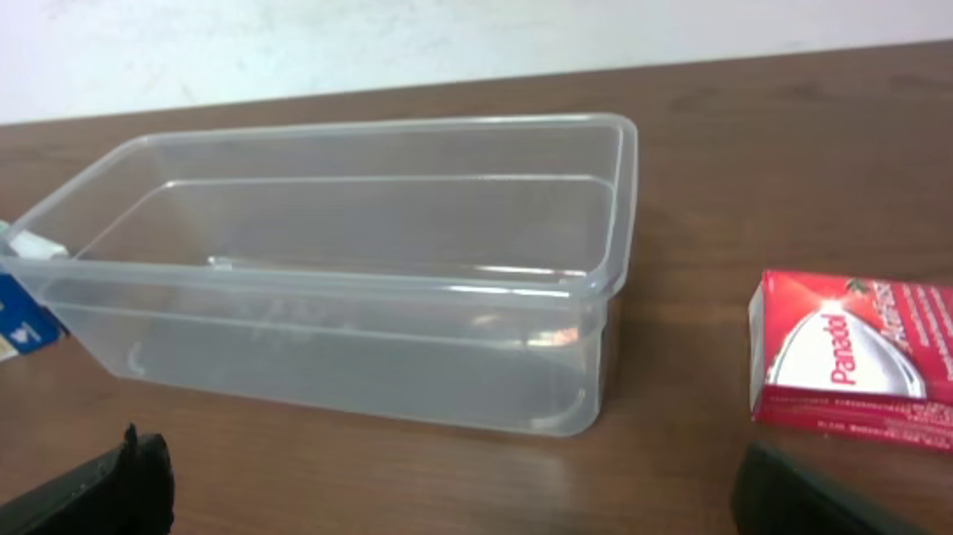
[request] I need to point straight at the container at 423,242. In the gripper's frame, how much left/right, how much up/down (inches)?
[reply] left: 0.7, down: 2.1
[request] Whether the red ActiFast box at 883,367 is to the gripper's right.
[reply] yes
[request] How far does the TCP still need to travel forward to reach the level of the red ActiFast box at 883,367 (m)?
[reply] 0.112
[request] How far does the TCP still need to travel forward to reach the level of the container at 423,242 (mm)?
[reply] 249
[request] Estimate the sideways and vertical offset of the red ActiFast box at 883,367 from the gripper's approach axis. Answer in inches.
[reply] right: 6.5, down: 2.0
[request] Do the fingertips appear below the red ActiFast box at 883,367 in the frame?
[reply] yes
